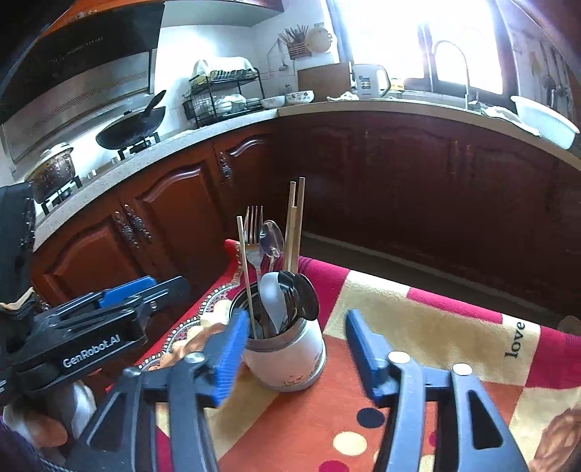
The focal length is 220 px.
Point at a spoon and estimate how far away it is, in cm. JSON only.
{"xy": [271, 238], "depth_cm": 23.1}
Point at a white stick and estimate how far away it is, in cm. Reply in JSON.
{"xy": [249, 295], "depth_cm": 24.4}
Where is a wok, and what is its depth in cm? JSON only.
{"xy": [134, 126], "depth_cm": 56.5}
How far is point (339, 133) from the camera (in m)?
0.822
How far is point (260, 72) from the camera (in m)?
1.278
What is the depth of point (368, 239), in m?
1.094
